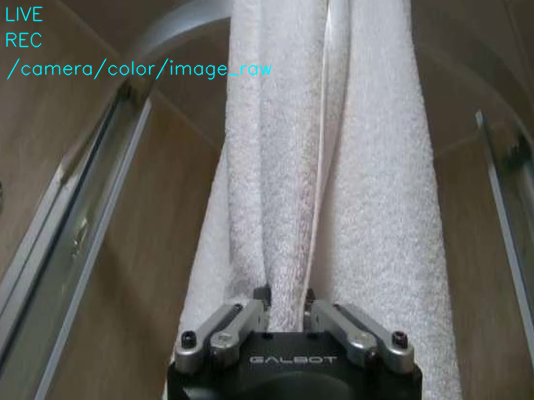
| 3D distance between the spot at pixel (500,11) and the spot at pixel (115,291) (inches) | 41.9 |
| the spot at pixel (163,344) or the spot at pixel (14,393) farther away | spot at pixel (163,344) |
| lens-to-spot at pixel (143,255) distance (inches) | 34.0 |
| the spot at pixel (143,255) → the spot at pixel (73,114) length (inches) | 13.2 |
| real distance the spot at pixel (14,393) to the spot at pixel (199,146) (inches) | 32.3 |
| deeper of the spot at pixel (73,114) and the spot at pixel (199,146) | spot at pixel (199,146) |
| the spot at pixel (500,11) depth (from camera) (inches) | 28.7 |
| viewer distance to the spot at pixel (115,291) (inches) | 31.1 |
